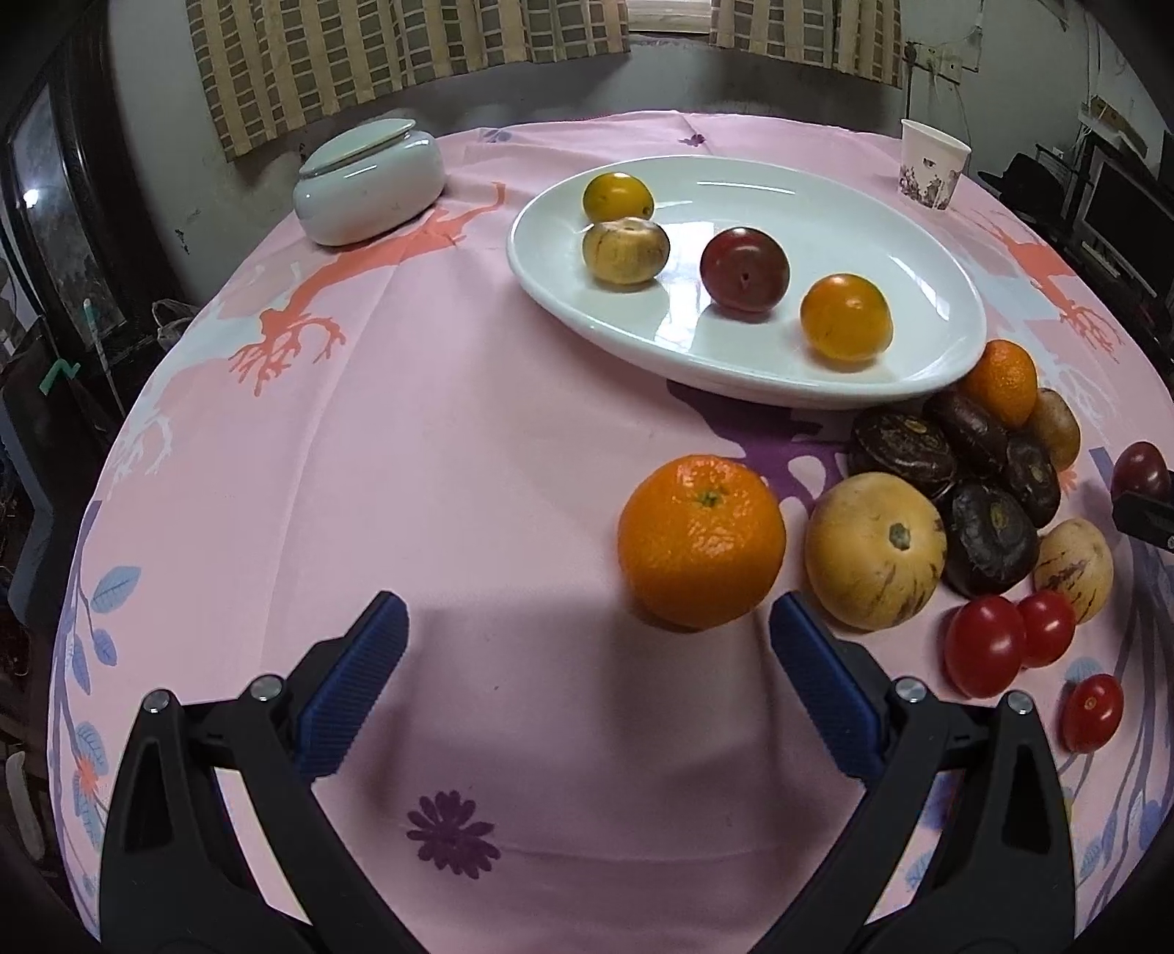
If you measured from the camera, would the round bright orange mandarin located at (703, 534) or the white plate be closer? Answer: The round bright orange mandarin is closest.
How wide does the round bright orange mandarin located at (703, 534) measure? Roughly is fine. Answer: I'd put it at 44 mm.
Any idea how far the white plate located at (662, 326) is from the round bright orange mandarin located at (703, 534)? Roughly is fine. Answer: It's about 118 mm.
